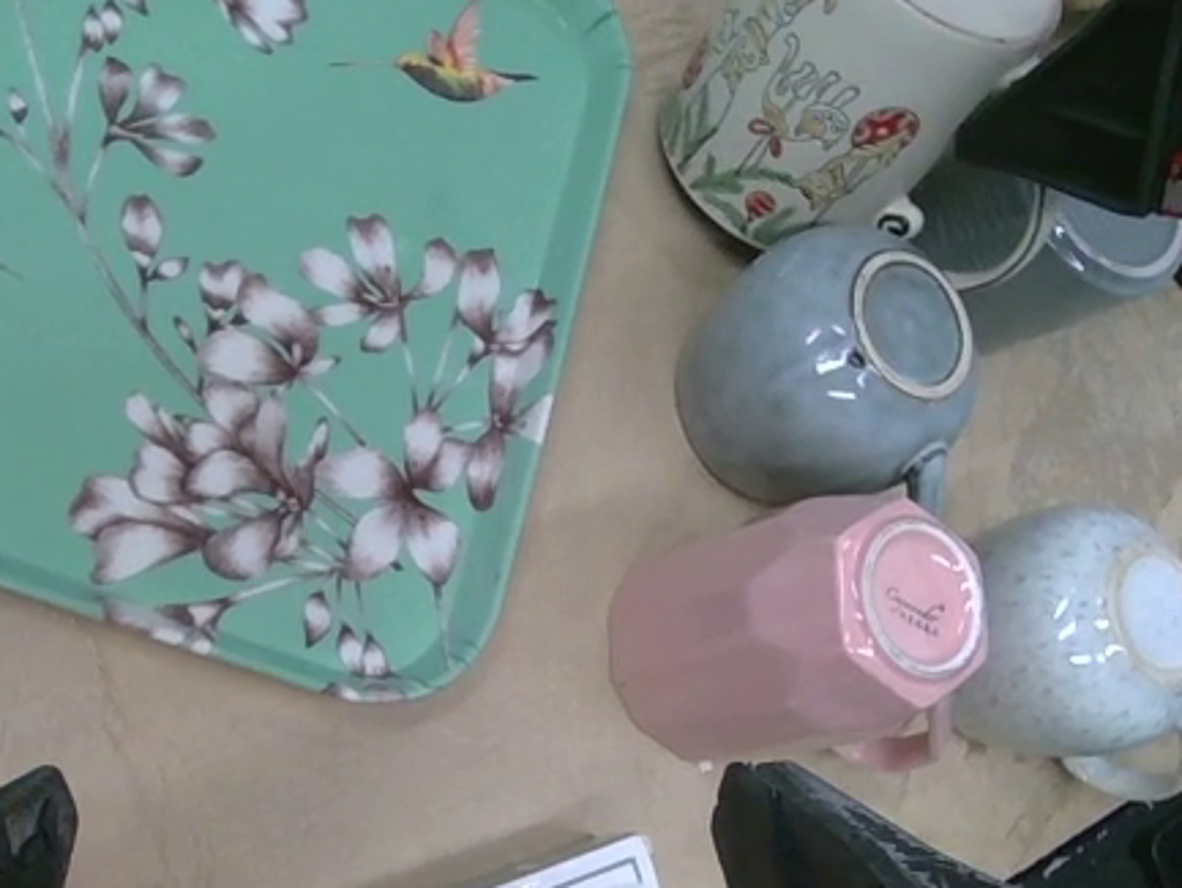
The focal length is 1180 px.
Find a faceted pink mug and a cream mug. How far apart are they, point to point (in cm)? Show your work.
Faceted pink mug: at (798, 632), depth ≈ 34.3 cm
Cream mug: at (885, 17), depth ≈ 37.9 cm
Offset across the image ≈ 20.2 cm
Depth offset = 37.9 − 34.3 = 3.6 cm
Distance = √(offset across the image² + depth offset²) = √(20.2² + 3.6²) = 20.5 cm
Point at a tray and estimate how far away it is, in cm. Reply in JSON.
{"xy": [42, 258], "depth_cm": 36.2}
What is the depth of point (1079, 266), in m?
0.449
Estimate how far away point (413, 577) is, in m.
0.393
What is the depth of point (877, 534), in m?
0.339
